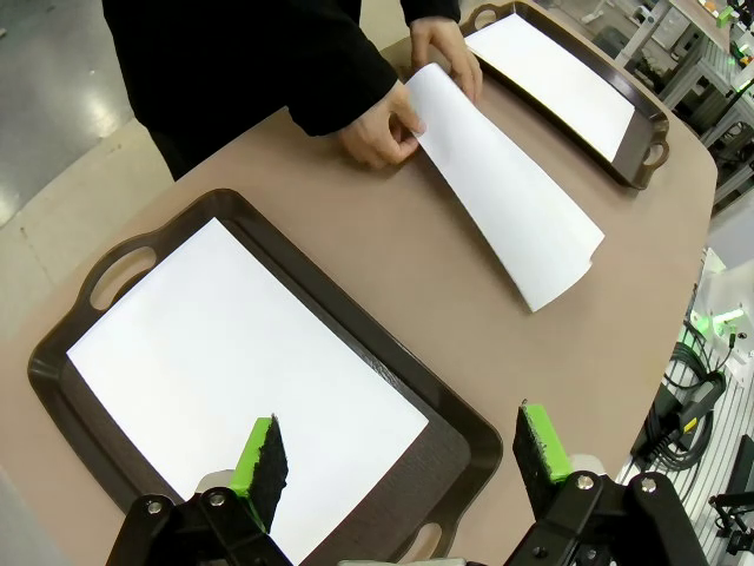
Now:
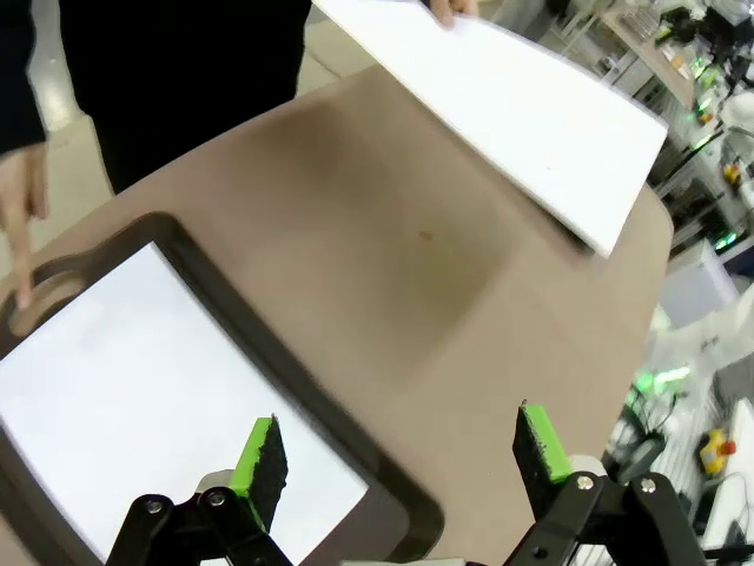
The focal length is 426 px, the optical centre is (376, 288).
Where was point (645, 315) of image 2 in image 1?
[694, 257]
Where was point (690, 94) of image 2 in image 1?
[727, 38]
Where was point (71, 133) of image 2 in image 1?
[121, 138]
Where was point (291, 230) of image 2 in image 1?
[343, 193]
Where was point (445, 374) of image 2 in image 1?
[498, 315]
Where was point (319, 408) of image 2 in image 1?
[380, 350]
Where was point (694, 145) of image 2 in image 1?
[737, 88]
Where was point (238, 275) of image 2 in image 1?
[298, 237]
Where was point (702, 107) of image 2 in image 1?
[742, 50]
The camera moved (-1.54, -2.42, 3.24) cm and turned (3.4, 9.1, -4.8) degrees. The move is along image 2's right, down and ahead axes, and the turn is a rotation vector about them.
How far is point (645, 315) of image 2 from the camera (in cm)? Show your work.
Same point in image 1: (694, 257)
Lens distortion: too large to triangulate
Estimated depth ≈ 60.4 cm
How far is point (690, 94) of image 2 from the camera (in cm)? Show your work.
Same point in image 1: (727, 38)
Lens distortion: too large to triangulate
Estimated depth ≈ 155.1 cm
